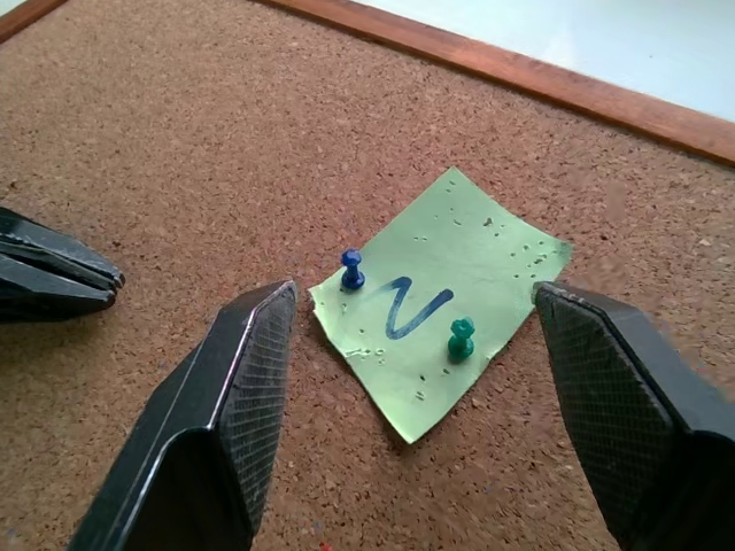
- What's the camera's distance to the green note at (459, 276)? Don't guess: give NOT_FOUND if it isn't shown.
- Approximately 14.0 cm.
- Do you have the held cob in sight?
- No.
